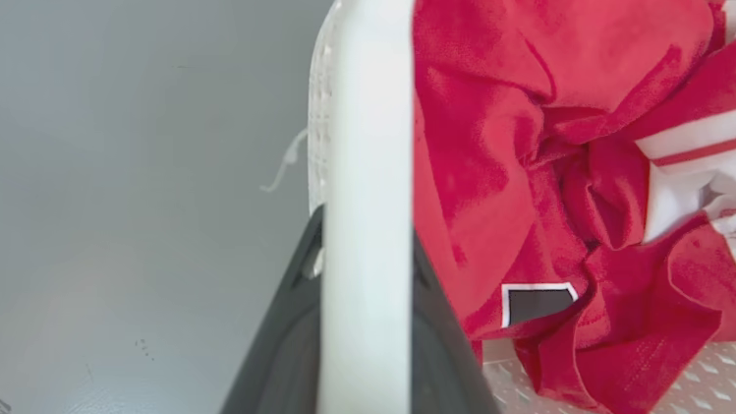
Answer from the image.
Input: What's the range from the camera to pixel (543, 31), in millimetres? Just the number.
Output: 134
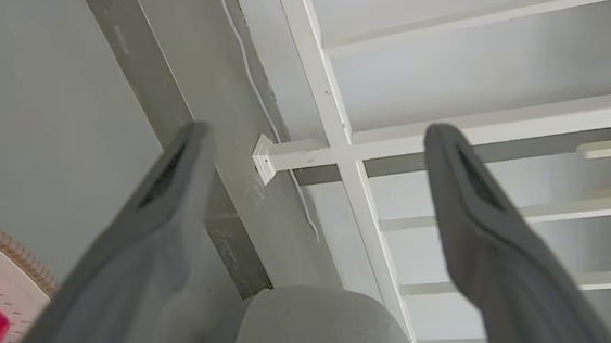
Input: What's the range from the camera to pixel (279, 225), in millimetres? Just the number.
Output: 1031
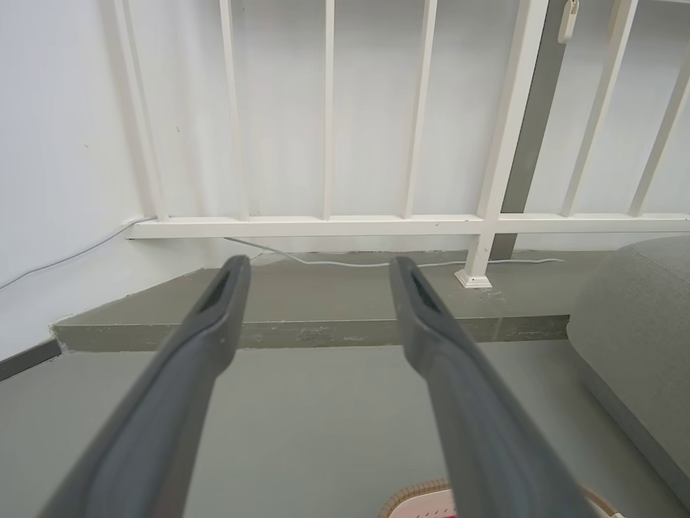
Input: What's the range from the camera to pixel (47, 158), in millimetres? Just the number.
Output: 563
